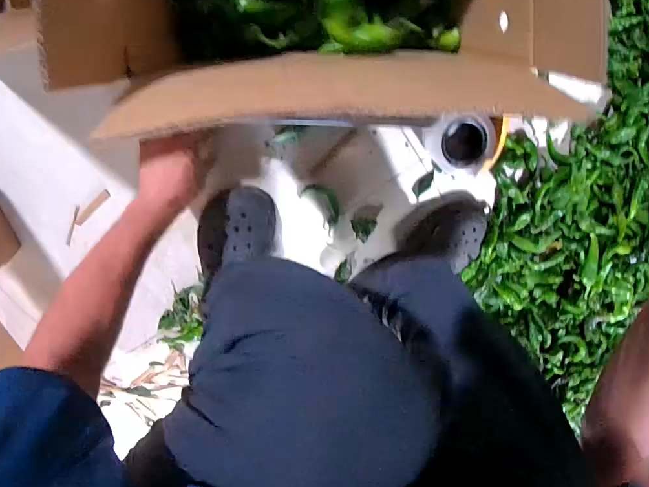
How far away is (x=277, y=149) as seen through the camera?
545 millimetres

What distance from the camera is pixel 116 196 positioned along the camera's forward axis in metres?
0.556

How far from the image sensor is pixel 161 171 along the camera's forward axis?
1.421 feet

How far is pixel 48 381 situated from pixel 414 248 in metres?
0.539

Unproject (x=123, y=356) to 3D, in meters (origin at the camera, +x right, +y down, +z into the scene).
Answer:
(-0.417, 0.245, 0.739)

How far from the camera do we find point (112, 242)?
14.80 inches

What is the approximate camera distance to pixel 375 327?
24.6 centimetres

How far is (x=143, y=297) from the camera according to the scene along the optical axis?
66.0 centimetres

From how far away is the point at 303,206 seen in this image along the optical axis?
1.943ft

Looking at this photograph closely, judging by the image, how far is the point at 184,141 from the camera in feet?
1.460

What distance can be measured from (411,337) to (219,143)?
1.218 ft

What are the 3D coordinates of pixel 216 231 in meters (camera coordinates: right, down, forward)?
(-0.156, -0.016, 0.560)

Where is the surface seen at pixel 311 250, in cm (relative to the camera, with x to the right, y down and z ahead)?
(-2.1, 1.1, 63.6)

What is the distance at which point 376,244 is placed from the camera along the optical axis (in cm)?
63.2
